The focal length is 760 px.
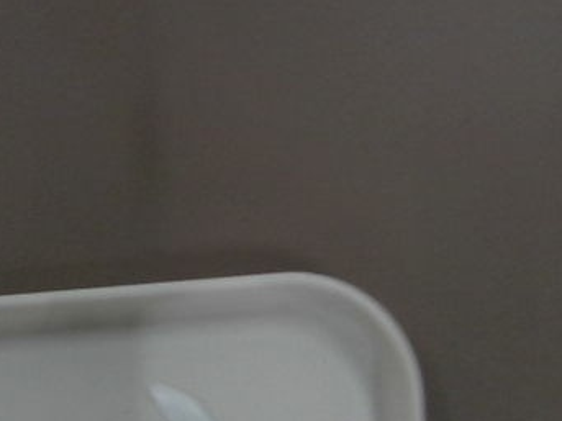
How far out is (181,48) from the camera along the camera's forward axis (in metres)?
0.21

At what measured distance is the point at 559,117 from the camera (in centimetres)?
22.2

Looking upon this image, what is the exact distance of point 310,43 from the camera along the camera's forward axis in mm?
214

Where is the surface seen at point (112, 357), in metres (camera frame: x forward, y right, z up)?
(0.195, -0.044, -0.039)

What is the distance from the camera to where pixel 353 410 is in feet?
0.66

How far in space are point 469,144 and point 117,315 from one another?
10.7 centimetres

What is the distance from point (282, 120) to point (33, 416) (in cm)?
10.3

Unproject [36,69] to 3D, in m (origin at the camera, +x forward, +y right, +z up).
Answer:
(0.203, -0.065, 0.038)

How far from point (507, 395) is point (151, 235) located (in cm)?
10.6

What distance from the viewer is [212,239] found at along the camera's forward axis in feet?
0.67

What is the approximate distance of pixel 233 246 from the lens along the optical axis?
0.20 meters

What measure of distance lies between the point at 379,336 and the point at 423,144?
54 millimetres

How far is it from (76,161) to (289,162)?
0.06 m

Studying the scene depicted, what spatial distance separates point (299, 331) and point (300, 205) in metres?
0.03

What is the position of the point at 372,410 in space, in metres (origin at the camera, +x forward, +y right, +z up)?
(0.202, 0.025, -0.053)

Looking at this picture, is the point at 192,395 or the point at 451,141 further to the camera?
the point at 451,141

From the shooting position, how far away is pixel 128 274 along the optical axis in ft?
0.65

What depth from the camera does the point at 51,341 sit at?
19.3cm

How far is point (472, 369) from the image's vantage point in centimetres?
20.9
